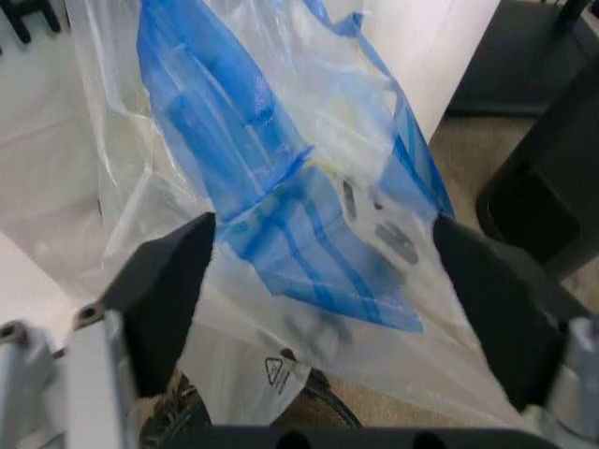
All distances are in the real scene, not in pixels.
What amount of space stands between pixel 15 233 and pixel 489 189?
824mm

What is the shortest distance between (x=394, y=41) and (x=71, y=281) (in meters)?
0.443

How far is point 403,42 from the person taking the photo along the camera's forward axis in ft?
1.358

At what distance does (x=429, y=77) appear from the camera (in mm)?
498

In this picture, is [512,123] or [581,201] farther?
[512,123]

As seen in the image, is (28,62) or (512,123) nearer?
(28,62)

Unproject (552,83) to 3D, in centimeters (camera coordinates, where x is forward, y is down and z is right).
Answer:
(87.4, -30.9, 73.5)

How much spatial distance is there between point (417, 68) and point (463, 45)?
0.320ft

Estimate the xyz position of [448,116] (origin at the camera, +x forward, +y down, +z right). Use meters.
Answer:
(0.864, -0.235, 0.429)

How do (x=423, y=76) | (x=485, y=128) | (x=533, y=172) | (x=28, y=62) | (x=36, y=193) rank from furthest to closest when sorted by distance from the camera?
1. (x=485, y=128)
2. (x=533, y=172)
3. (x=423, y=76)
4. (x=36, y=193)
5. (x=28, y=62)

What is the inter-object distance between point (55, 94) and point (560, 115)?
0.730 metres

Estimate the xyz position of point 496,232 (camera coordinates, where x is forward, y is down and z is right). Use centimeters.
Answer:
(67.8, 1.1, 44.4)

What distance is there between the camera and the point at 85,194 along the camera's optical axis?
0.271 meters

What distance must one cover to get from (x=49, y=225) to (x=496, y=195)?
2.576 ft

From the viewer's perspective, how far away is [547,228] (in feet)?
1.957

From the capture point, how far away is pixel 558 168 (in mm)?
548

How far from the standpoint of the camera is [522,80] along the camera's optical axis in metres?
0.867

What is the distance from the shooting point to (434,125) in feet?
2.040

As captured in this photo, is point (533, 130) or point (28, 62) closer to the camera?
point (28, 62)

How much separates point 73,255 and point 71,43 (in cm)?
16.9

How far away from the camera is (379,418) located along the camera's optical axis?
530 millimetres

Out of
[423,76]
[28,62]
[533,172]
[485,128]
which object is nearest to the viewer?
[28,62]

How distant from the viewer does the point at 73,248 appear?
29.7 cm
